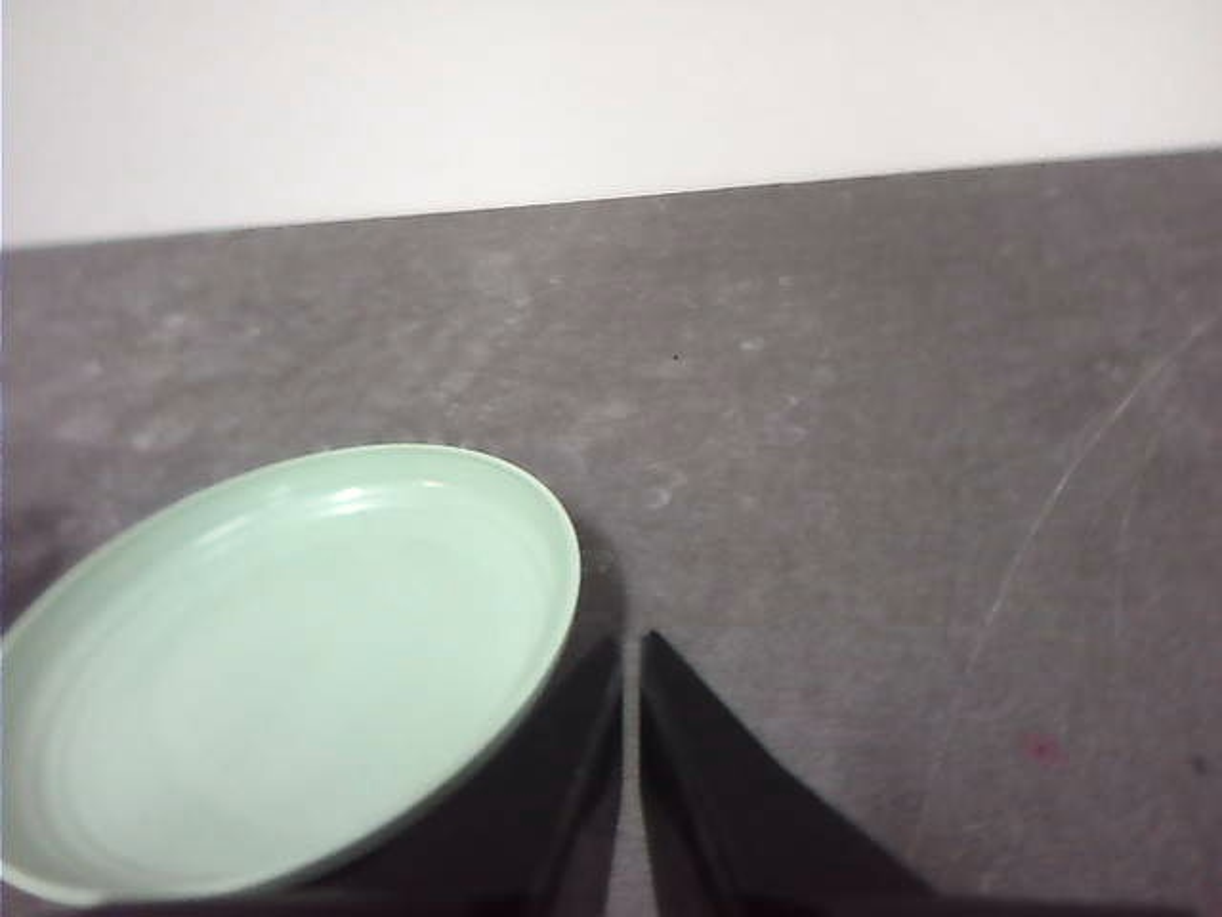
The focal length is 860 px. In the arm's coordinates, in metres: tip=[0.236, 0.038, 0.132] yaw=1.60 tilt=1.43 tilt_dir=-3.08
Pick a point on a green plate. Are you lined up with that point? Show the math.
Green plate: at (268, 669)
Going straight down, the gripper lands: below the image
Offset right in the image ≈ -0.149 m
Offset up in the image ≈ 0.135 m
Image right, in the arm's axes = (cos(yaw), sin(yaw)) = (cos(1.60), sin(1.60)) = (-0.029, 1.000)
Image up, in the arm's axes = (-sin(yaw), cos(yaw)) = (-1.000, -0.029)
Move = offset right * image right + offset up * image up = -0.149 * (-0.029, 1.000) + 0.135 * (-1.000, -0.029) = (-0.131, -0.153) m
New position = tip + move = (0.236, 0.038) + (-0.131, -0.153) = (0.105, -0.115) m
Length of the move = sqrt((-0.131)^2 + (-0.153)^2) = 0.201 m
Lined up (within 0.02 m)? 0.201 >= 0.02, so no
